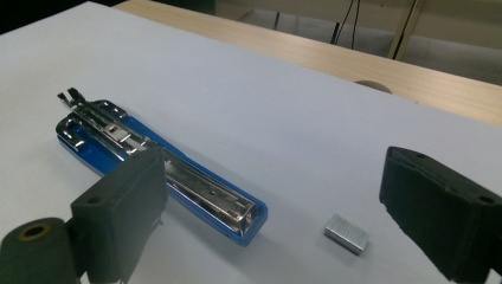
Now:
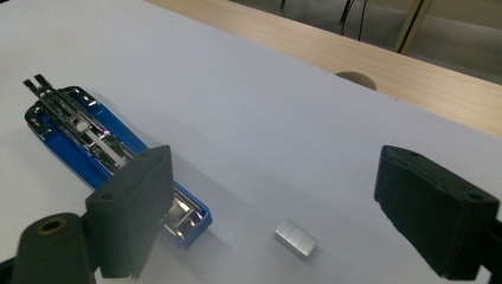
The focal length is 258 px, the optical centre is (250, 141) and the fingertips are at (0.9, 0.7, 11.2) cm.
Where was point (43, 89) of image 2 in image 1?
[75, 102]
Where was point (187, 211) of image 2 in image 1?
[246, 206]
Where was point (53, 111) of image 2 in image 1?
[88, 122]
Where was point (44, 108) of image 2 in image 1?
[77, 119]
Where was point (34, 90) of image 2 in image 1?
[68, 103]
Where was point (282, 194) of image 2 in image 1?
[325, 192]
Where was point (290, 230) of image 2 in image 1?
[342, 226]
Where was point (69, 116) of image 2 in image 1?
[105, 126]
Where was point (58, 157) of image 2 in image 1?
[92, 168]
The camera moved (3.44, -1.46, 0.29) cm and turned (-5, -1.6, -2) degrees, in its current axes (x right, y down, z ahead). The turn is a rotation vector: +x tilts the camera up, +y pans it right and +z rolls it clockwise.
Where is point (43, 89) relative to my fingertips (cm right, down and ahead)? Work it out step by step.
Same point in image 1: (75, 102)
Lens distortion: small
With the camera's turn undone = (75, 102) rotated by (5, 1.6, 2) degrees = (84, 74)
Parallax in x = 84 − 43 = 41 px
Pixels from centre = 84 − 250 = -166 px
Depth = (focal length × move right − pixels from centre × move ahead) ÷ parallax = (258 × 3.44 − (-166) × 0.29) ÷ 41 = (887.52 − (-48.14)) ÷ 41 = 935.66 ÷ 41 = 22.8 cm
Right of the camera ≈ -18.5 cm
Down from the camera ≈ -4.7 cm
From the fingertips = (right, down, depth) − fingertips = (-18.5, -4.7, 22.8) − (0.9, 0.7, 11.2) = (-19.4, -5.4, 11.6) cm
Between the fingers? no
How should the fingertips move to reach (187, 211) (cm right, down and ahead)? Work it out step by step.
Same point in image 1: (246, 206)
Lens distortion: small
With the camera's turn undone = (246, 206) rotated by (5, 1.6, 2) degrees = (251, 182)
Parallax in x = 251 − 187 = 64 px
Pixels from centre = 251 − 250 = 1 px
Depth = (focal length × move right − pixels from centre × move ahead) ÷ parallax = (258 × 3.44 − 1 × 0.29) ÷ 64 = (887.52 − 0.29) ÷ 64 = 887.23 ÷ 64 = 13.9 cm
Right of the camera = (x − centre x) × depth ÷ focal length = (187 − 250) × 13.9 ÷ 258 = -3.4 cm
Down from the camera = (y − centre y) × depth ÷ focal length = (211 − 141) × 13.9 ÷ 258 = 3.8 cm
From the fingertips = (right, down, depth) − fingertips = (-3.4, 3.8, 13.9) − (0.9, 0.7, 11.2) = (-4.3, 3.1, 2.7) cm
Between the fingers? no
